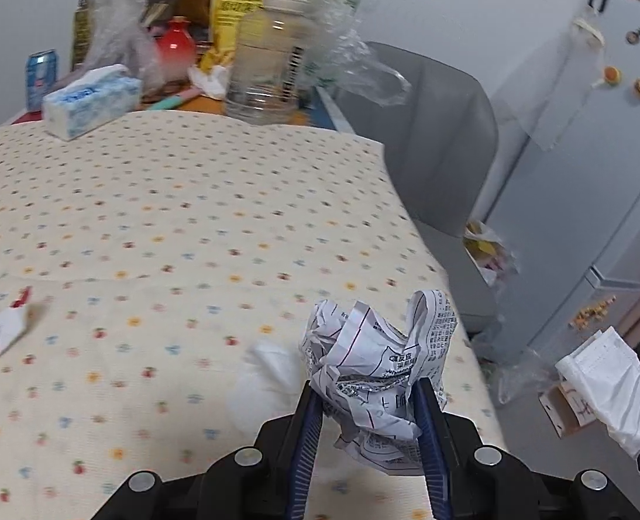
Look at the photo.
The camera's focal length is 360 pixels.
The range from the camera to the spot at pixel (172,341) is 8.2 inches.
The real-world distance between the spot at pixel (152,370) and the spot at pixel (346,128) is approximately 21.1 inches.
In this image, the depth of the spot at pixel (346,128) is roughly 24.1 inches.
The distance between the lens and the spot at pixel (526,145) is 42.4 inches.
As the crow flies, the spot at pixel (526,145) to the spot at pixel (610,446) is 50.7 inches.
